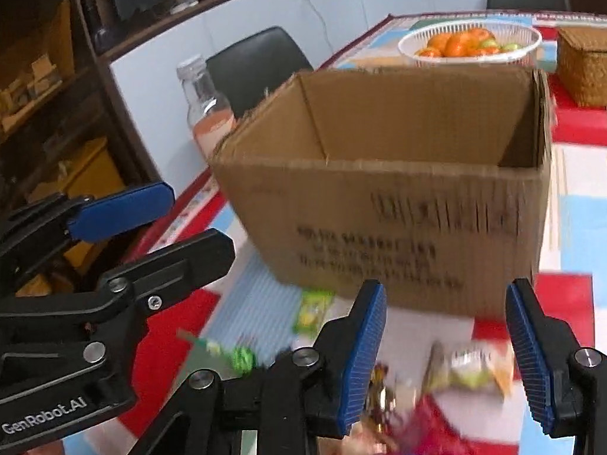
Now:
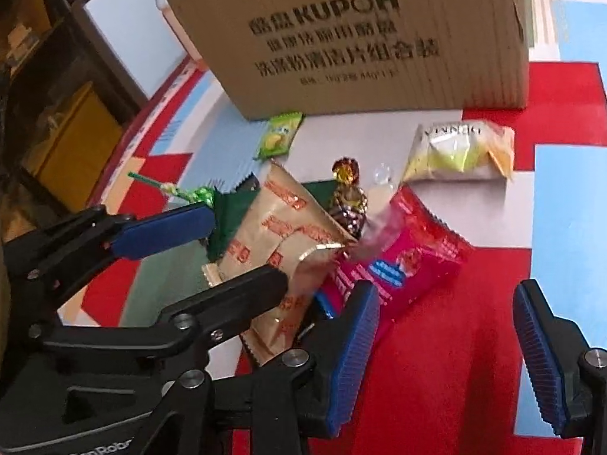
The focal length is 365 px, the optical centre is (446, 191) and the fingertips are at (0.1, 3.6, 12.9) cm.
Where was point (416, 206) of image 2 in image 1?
[436, 413]
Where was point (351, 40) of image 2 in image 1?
[389, 265]
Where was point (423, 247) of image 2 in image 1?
[442, 447]
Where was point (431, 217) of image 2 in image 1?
[448, 426]
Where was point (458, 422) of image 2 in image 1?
out of view
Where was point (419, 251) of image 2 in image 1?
[439, 450]
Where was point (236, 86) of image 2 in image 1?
[273, 258]
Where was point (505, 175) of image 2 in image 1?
[505, 392]
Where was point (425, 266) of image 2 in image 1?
out of view
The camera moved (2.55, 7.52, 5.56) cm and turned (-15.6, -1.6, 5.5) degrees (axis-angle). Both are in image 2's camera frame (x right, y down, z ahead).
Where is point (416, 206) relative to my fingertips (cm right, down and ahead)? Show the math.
Same point in image 1: (436, 413)
Lens distortion: too large to triangulate
Depth by eye ≈ 17.6 cm
Right of the camera = (x - centre x) * depth / focal length = (416 - 446) * 17.6 / 365 = -1.4 cm
Down from the camera = (y - centre y) * depth / focal length = (206 - 191) * 17.6 / 365 = 0.7 cm
Offset = (right, down, depth) - fingertips = (-1.4, 0.7, 17.6) - (0.1, 3.6, 12.9) = (-1.5, -2.9, 4.7) cm
Between the fingers? no
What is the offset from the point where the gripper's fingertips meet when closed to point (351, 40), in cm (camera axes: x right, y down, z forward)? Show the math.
Same point in image 1: (389, 265)
Lens distortion: too large to triangulate
Depth by eye ≈ 19.6 cm
Right of the camera ≈ -5.6 cm
Down from the camera ≈ -8.8 cm
Offset = (right, down, depth) - fingertips = (-5.6, -8.8, 19.6) - (0.1, 3.6, 12.9) = (-5.7, -12.4, 6.7) cm
Between the fingers? no
